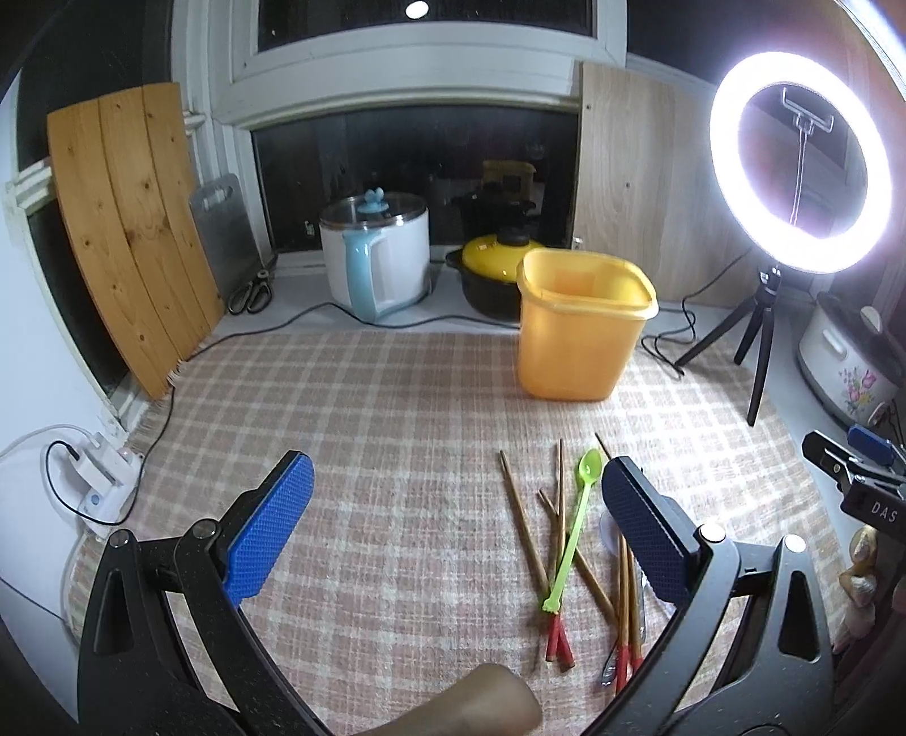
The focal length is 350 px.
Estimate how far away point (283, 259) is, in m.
0.663
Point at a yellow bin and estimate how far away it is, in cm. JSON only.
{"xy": [581, 326], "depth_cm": 31.2}
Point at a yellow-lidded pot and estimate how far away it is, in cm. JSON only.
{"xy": [493, 272], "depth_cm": 46.1}
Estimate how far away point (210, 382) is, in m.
0.403
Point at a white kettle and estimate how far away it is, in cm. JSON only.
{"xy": [377, 258], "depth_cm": 45.4}
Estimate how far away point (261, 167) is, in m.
0.549
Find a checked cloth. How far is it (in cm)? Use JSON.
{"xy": [368, 453], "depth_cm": 33.5}
